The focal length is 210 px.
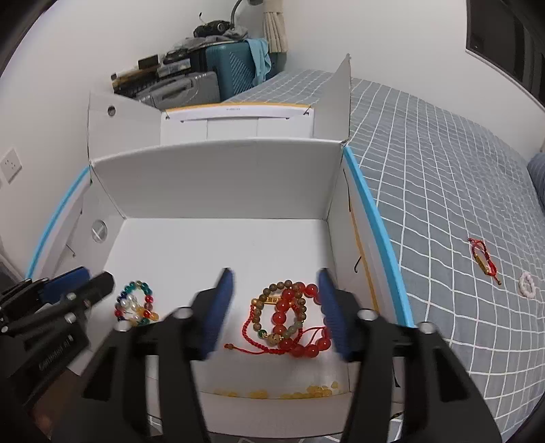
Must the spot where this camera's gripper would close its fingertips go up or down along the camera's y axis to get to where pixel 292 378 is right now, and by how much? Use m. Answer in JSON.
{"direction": "down", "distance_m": 0.110}

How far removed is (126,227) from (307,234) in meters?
0.278

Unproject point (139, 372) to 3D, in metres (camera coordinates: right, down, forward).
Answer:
(-0.046, 0.050, 0.044)

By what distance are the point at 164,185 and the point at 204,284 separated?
5.23 inches

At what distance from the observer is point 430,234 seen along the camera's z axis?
0.869 ft

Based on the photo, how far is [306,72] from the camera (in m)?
0.878

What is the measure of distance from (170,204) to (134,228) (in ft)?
0.267

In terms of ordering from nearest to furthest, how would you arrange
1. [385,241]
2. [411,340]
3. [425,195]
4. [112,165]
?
[411,340] < [385,241] < [112,165] < [425,195]

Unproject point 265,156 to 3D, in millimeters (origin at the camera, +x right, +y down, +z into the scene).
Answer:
(-13, -68, 211)

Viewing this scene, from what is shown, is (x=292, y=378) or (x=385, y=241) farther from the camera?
(x=292, y=378)

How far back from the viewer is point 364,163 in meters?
0.403

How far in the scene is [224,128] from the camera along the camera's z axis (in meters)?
0.399

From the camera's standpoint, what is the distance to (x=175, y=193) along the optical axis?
0.247m

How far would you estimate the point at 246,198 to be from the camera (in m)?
0.256

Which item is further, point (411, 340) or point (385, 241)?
point (385, 241)

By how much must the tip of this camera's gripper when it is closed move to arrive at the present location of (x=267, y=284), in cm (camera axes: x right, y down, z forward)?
(-1.3, 3.1, 9.4)

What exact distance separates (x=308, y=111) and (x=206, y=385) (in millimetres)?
481

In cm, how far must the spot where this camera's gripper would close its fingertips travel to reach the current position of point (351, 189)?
10.3

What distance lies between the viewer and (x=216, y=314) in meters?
0.078

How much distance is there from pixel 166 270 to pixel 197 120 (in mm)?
324

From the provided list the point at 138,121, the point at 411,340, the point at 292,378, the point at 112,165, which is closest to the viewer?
the point at 411,340

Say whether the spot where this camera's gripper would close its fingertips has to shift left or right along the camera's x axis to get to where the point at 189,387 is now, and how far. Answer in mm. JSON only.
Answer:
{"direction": "left", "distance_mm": 24}

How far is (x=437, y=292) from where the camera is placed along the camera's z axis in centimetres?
19.9

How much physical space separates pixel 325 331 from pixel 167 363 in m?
0.174

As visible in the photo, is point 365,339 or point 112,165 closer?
point 365,339

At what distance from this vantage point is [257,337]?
0.183m

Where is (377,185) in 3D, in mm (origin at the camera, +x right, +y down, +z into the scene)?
(181, -66, 346)
